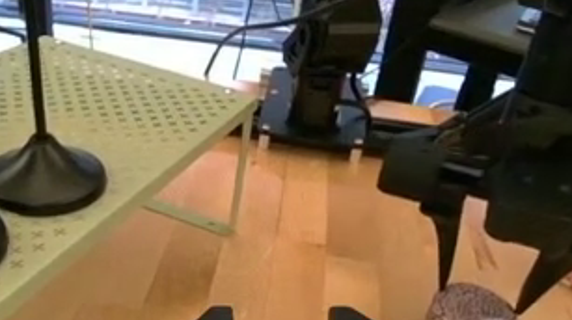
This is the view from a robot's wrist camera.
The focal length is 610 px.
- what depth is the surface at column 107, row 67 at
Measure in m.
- approx. 0.507 m
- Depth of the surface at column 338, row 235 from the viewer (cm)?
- approx. 58.6 cm
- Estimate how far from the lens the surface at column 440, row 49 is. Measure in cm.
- approx. 107.9 cm
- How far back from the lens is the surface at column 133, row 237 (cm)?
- approx. 53.4 cm
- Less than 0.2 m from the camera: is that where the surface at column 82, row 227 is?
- no
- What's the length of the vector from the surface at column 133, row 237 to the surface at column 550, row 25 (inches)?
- approx. 14.2 in
